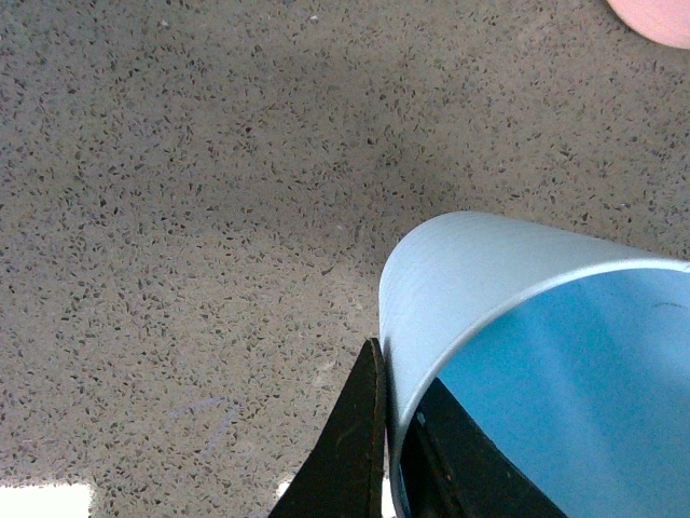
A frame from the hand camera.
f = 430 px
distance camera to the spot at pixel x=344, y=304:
19.4 cm
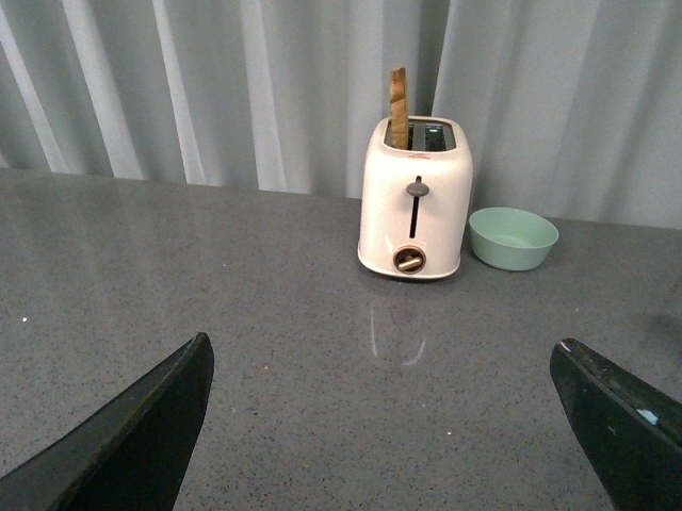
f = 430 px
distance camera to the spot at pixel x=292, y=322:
48.3 cm
